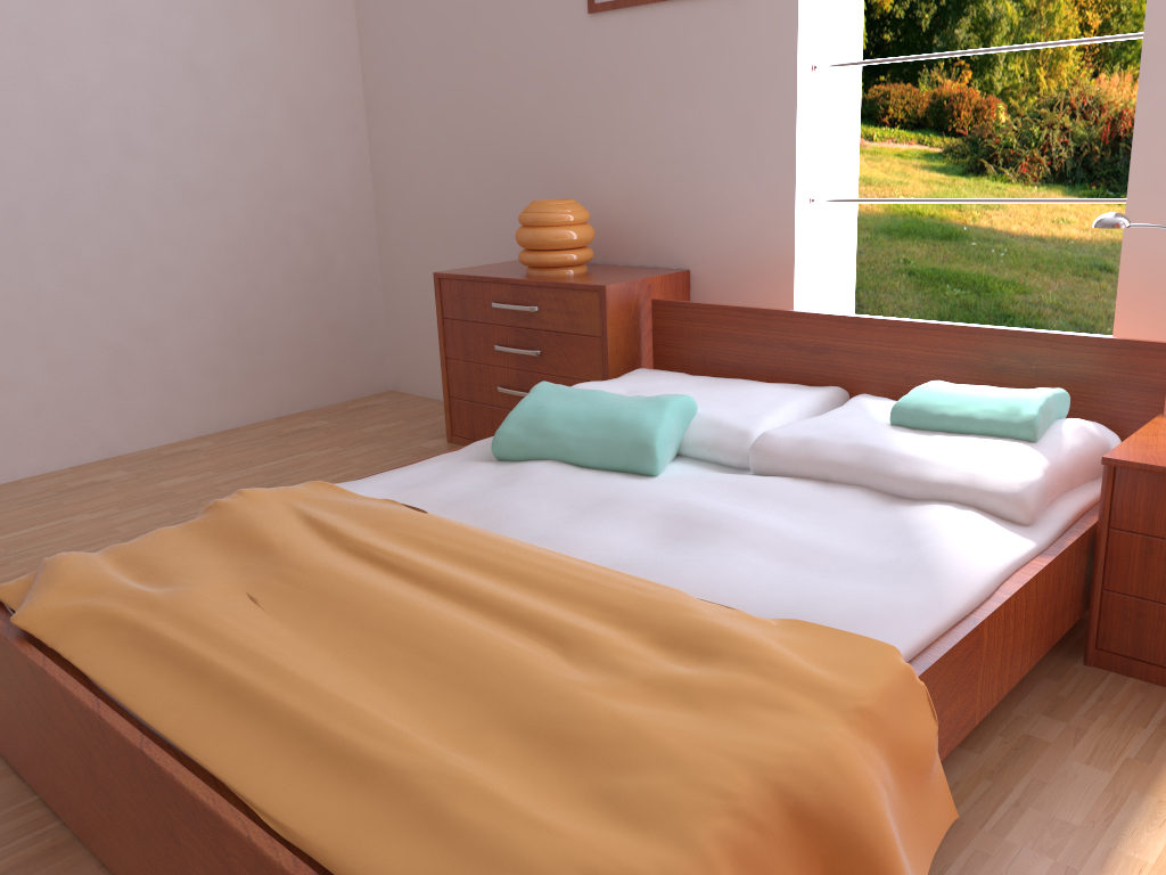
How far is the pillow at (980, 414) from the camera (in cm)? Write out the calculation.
Edges: (893, 405), (1065, 417)
Actual size ≈ 38.0 cm
Size in the image = √((1065 - 893)² + (417 - 405)²) = 172 px
Focal length ≈ 1010 px
Distance = focal length × actual size / size in the image = 1010 × 38.0 / 172 = 223.1 cm
